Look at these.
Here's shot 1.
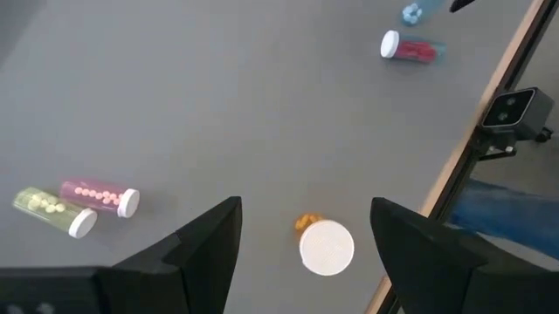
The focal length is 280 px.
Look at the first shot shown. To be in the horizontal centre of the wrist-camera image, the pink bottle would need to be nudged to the right.
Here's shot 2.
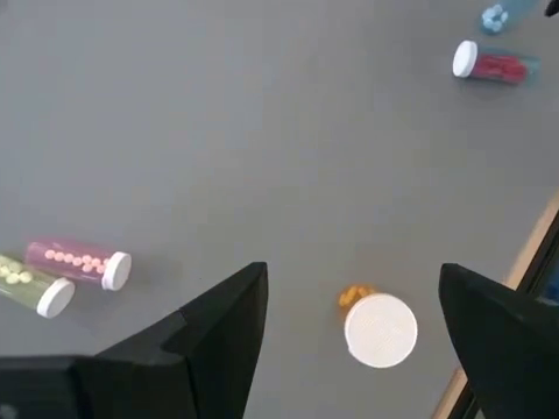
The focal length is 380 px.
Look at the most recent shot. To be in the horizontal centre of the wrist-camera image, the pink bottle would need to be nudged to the right.
